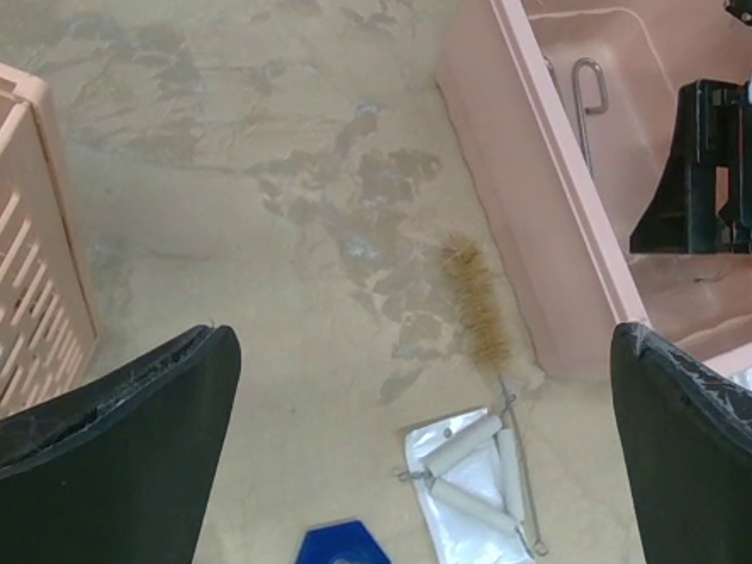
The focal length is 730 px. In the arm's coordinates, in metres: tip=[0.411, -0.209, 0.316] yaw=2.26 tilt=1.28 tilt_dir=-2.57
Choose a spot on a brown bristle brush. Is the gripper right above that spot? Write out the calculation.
Brown bristle brush: pixel (465, 262)
Going straight down, the gripper lands at: (245, 469)
Offset right in the image ≈ 0.129 m
Offset up in the image ≈ 0.139 m
Image right, in the arm's axes = (cos(yaw), sin(yaw)) = (cos(2.26), sin(2.26)) = (-0.636, 0.772)
Image up, in the arm's axes = (-sin(yaw), cos(yaw)) = (-0.772, -0.636)
Move = offset right × image right + offset up × image up = 0.129 × (-0.636, 0.772) + 0.139 × (-0.772, -0.636) = (-0.189, 0.011) m
Target = tip + move = (0.411, -0.209) + (-0.189, 0.011) = (0.222, -0.198) m
Length of the move = √((-0.189)² + 0.011²) = 0.189 m
Lined up (within 0.02 m)? 0.189 ≥ 0.02, so no
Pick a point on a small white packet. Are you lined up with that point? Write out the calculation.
Small white packet: pixel (486, 554)
Going straight down, the gripper lands at: (245, 469)
Offset right in the image ≈ 0.144 m
Offset up in the image ≈ -0.042 m
Image right, in the arm's axes = (cos(yaw), sin(yaw)) = (cos(2.26), sin(2.26)) = (-0.636, 0.772)
Image up, in the arm's axes = (-sin(yaw), cos(yaw)) = (-0.772, -0.636)
Move = offset right × image right + offset up × image up = 0.144 × (-0.636, 0.772) + (-0.042) × (-0.772, -0.636) = (-0.059, 0.138) m
Target = tip + move = (0.411, -0.209) + (-0.059, 0.138) = (0.352, -0.071) m
Length of the move = √((-0.059)² + 0.138²) = 0.150 m
Lined up (within 0.02 m)? 0.150 ≥ 0.02, so no
